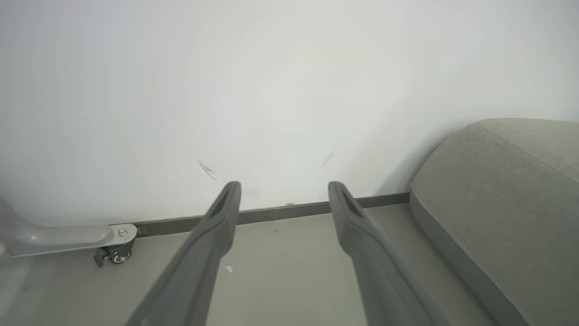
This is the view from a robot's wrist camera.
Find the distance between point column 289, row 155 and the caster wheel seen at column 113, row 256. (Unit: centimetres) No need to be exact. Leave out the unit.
39
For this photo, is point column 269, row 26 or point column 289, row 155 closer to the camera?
point column 269, row 26
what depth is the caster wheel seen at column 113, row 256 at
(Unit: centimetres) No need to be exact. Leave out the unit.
41
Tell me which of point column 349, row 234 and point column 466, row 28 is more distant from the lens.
point column 466, row 28
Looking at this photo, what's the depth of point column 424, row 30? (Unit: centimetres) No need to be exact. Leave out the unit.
37
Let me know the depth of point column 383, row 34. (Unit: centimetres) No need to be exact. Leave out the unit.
36
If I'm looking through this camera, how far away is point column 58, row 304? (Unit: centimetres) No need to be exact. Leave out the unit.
36
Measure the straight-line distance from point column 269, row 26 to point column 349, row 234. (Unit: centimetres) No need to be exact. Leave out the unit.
32
